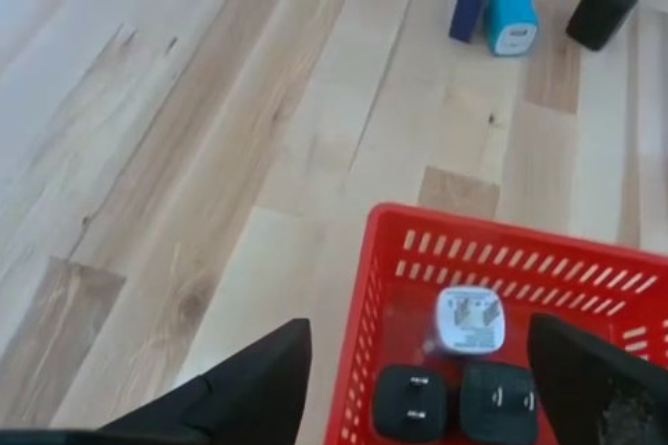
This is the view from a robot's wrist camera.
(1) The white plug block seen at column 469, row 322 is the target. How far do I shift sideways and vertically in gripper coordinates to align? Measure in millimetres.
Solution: Move 26 millimetres right and 38 millimetres down.
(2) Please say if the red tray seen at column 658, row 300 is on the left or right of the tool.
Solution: That's right.
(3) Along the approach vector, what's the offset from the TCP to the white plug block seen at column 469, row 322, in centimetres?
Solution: 7.6 centimetres along the approach axis.
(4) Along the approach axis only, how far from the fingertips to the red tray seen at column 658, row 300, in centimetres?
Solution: Estimated 9.2 centimetres.
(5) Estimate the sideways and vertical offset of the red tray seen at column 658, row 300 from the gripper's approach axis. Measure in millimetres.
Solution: Shift 118 millimetres right and 36 millimetres down.
